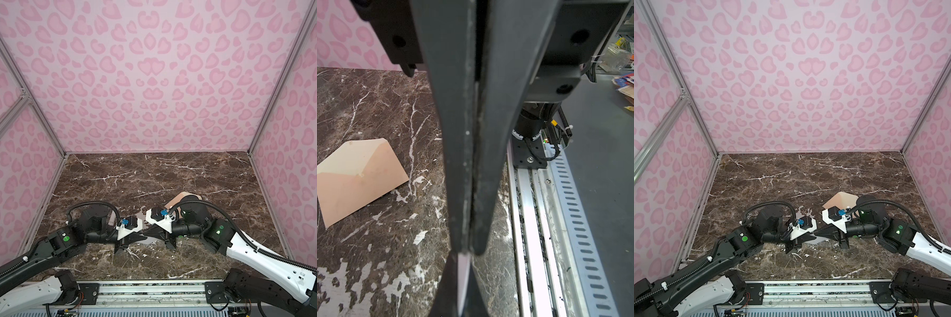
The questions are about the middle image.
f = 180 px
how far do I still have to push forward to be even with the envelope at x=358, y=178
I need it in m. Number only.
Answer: 0.236
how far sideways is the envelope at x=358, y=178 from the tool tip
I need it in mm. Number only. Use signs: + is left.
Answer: 189
